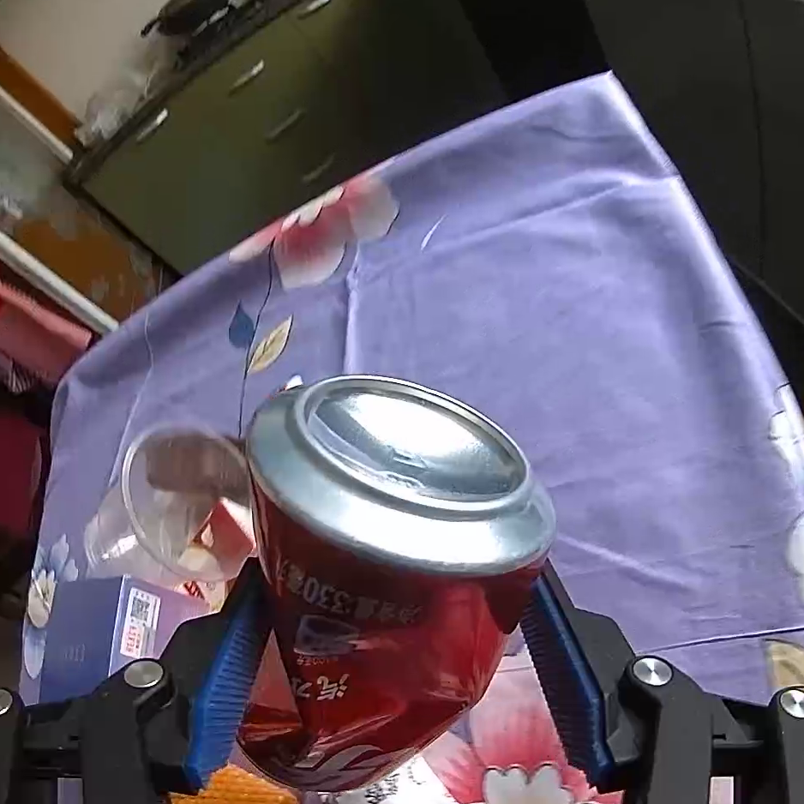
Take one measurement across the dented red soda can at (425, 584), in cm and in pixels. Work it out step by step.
True size ≈ 4.8 cm
Edge pixels: (267, 582), (532, 586)
Size in the image = √((532 - 267)² + (586 - 582)²) = 265 px
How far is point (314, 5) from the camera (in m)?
1.182
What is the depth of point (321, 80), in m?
1.381
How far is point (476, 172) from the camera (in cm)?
33.5
